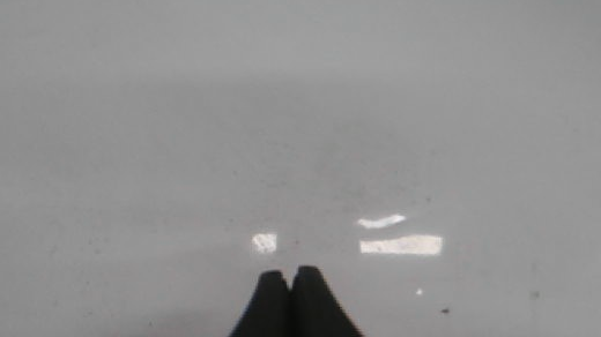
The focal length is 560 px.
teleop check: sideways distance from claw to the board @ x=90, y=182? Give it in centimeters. Roughly 5.9 cm left for the board @ x=90, y=182.
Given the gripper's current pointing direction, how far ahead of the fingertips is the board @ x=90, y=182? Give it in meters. 0.057 m ahead.
